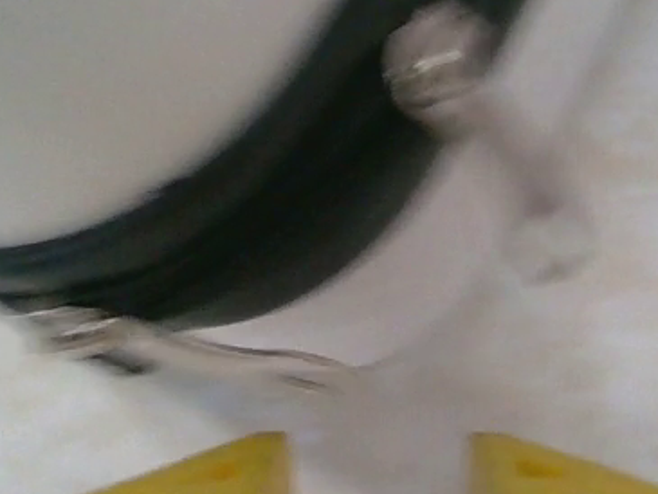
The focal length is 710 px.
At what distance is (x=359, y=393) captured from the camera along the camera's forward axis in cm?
19.5

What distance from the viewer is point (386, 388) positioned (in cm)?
19.3

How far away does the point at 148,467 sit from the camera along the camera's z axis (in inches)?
8.19

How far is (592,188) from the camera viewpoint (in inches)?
7.69

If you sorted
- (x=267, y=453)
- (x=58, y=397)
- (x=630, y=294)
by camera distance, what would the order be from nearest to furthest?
(x=267, y=453) → (x=630, y=294) → (x=58, y=397)

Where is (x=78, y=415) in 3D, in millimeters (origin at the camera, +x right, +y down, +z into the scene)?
(-76, 51, 224)

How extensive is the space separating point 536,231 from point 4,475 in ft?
0.571

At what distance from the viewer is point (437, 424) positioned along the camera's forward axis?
0.184m

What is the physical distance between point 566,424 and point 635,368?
0.022 m

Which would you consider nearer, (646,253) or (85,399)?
(646,253)

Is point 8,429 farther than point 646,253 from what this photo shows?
Yes

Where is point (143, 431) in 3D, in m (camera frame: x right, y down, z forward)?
(-0.054, 0.053, 0.213)

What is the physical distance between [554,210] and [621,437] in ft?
0.208

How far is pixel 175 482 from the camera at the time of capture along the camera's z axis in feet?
0.261

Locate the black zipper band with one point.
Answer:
(341, 159)

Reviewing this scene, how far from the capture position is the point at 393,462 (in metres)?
0.185

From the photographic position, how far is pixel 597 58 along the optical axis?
0.212 metres

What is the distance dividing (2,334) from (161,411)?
0.072 m
